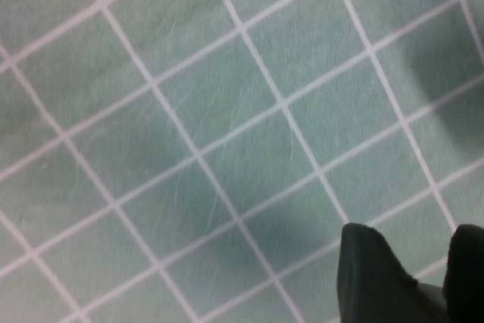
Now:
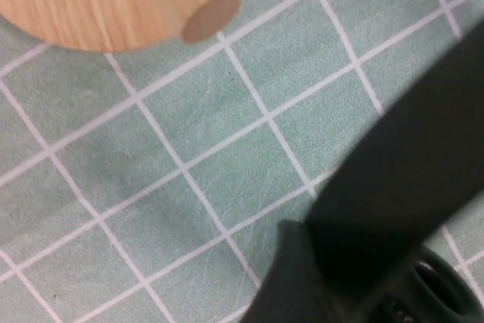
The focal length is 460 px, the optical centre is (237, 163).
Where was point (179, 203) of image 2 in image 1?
[149, 121]
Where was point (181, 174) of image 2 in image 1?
[150, 90]
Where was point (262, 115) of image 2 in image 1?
[235, 26]
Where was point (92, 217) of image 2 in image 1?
[57, 134]
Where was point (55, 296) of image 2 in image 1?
[21, 219]
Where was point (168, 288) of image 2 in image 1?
[139, 210]
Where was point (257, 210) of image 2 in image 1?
[231, 129]
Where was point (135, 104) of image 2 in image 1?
[100, 11]
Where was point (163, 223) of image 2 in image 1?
[133, 142]
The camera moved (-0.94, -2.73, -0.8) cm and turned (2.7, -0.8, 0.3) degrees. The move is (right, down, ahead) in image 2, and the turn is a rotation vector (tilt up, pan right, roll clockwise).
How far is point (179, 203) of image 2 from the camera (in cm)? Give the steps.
Same point in image 1: (149, 121)
Lens distortion: small
Without the rotation = (149, 121) rotated by (-2.7, 0.8, -0.3) degrees = (156, 143)
Parallax in y = 143 − 203 = -60 px
Pixels from centre = 143 − 163 = -20 px
Depth = (focal length × move down − pixels from centre × move ahead) / parallax = (460 × (-2.73) − (-20) × (-0.8)) / (-60) = (-1255.8 − 16) / (-60) = -1271.8 / (-60) = 21.2 cm
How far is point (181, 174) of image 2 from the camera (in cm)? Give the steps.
Same point in image 1: (150, 90)
Lens distortion: small
Without the rotation = (150, 90) rotated by (-2.7, 0.8, -0.3) degrees = (157, 113)
Parallax in y = 113 − 174 = -61 px
Pixels from centre = 113 − 163 = -50 px
Depth = (focal length × move down − pixels from centre × move ahead) / parallax = (460 × (-2.73) − (-50) × (-0.8)) / (-61) = (-1255.8 − 40) / (-61) = -1295.8 / (-61) = 21.2 cm
